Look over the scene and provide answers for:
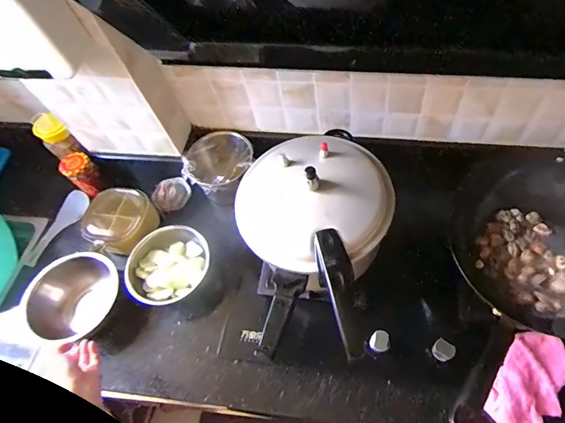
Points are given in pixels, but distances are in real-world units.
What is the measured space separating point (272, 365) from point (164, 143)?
535mm

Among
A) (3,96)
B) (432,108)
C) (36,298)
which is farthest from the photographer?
(3,96)

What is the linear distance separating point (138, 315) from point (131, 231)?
7.22 inches

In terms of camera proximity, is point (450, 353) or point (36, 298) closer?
point (450, 353)

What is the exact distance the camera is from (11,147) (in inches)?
43.46

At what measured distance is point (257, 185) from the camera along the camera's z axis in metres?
0.676

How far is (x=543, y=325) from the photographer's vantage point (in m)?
0.610

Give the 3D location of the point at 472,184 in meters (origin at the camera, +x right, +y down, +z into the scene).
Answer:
(0.423, -0.061, 0.791)

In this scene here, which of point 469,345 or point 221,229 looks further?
point 221,229

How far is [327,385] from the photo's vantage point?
711mm

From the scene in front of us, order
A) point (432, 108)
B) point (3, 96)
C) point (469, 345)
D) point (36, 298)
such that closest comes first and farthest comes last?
point (469, 345) → point (432, 108) → point (36, 298) → point (3, 96)

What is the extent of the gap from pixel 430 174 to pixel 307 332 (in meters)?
0.454

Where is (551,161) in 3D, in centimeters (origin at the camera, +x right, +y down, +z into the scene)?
(54.2, -10.1, 70.1)

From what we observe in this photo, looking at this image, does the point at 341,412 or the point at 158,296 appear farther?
the point at 158,296

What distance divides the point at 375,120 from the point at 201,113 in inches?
16.47

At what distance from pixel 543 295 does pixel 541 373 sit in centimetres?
14.0

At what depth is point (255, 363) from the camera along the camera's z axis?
757 millimetres

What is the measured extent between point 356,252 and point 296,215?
123mm

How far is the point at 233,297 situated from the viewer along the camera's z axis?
2.784 ft

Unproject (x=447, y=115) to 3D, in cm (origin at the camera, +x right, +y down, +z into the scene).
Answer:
(35.3, -20.5, 76.8)

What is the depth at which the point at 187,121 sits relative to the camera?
3.127 feet

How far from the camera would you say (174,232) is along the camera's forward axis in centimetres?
88.9

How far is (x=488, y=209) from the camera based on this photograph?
2.457ft
